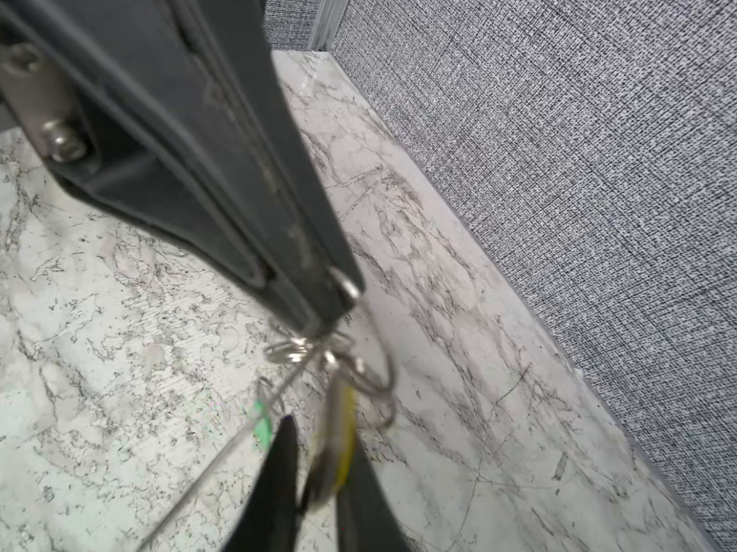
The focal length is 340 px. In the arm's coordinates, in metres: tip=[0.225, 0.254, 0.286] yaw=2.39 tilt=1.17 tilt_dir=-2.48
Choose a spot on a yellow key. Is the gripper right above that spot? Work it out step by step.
Yellow key: pixel (341, 422)
Where the gripper would land: (202, 501)
Error right in the image ≈ 0.001 m
Error up in the image ≈ 0.000 m
Image right, in the arm's axes = (cos(yaw), sin(yaw)) = (cos(2.39), sin(2.39)) = (-0.731, 0.683)
Image up, in the arm's axes = (-sin(yaw), cos(yaw)) = (-0.683, -0.731)
Move = error right × image right + error up × image up = 0.001 × (-0.731, 0.683) + 0.000 × (-0.683, -0.731) = (-0.001, 0.001) m
Target = tip + move = (0.225, 0.254) + (-0.001, 0.001) = (0.224, 0.255) m
Length of the move = √((-0.001)² + 0.001²) = 0.001 m
Lined up (within 0.02 m)? 0.001 < 0.02, so yes
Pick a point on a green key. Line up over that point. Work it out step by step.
Green key: pixel (261, 422)
Where the gripper would land: (202, 501)
Error right in the image ≈ 0.045 m
Error up in the image ≈ 0.060 m
Image right, in the arm's axes = (cos(yaw), sin(yaw)) = (cos(2.39), sin(2.39)) = (-0.731, 0.683)
Image up, in the arm's axes = (-sin(yaw), cos(yaw)) = (-0.683, -0.731)
Move = error right × image right + error up × image up = 0.045 × (-0.731, 0.683) + 0.060 × (-0.683, -0.731) = (-0.074, -0.013) m
Target = tip + move = (0.225, 0.254) + (-0.074, -0.013) = (0.151, 0.241) m
Length of the move = √((-0.074)² + (-0.013)²) = 0.075 m
Lined up already (within 0.02 m)? 0.075 ≥ 0.02, so no
